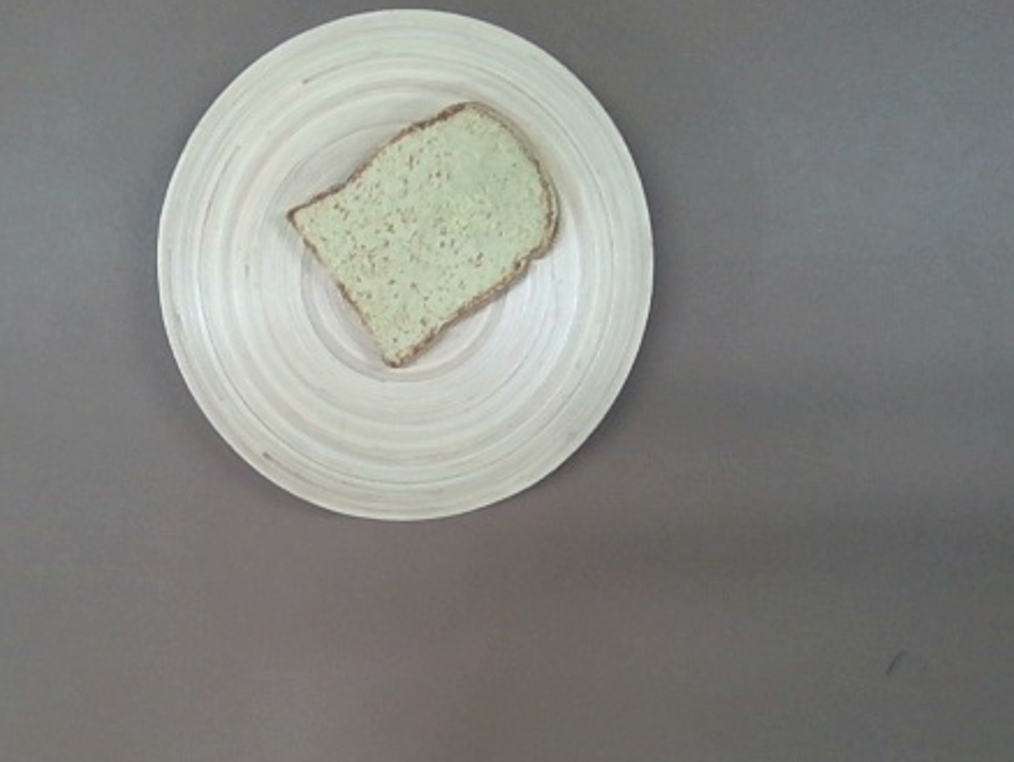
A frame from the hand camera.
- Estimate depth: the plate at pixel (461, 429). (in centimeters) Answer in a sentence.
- Its depth is about 58.0cm.
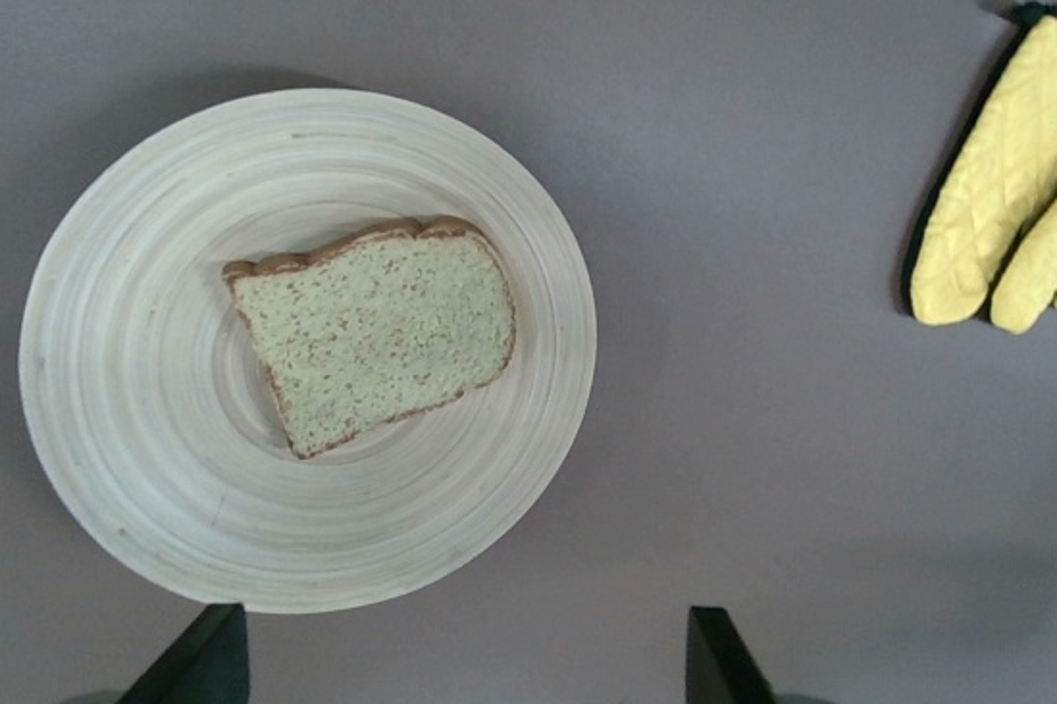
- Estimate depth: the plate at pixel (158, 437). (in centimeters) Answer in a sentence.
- Its depth is about 39.8cm.
